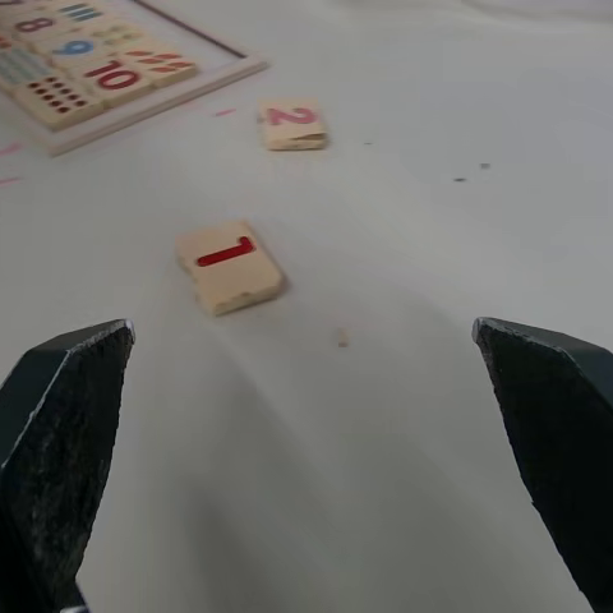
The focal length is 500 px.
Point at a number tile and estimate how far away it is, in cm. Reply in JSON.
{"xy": [235, 275], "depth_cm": 16.3}
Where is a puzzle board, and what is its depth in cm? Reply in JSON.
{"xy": [75, 69], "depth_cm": 24.0}
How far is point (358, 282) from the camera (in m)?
0.169
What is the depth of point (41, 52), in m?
0.249
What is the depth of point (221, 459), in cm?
12.7
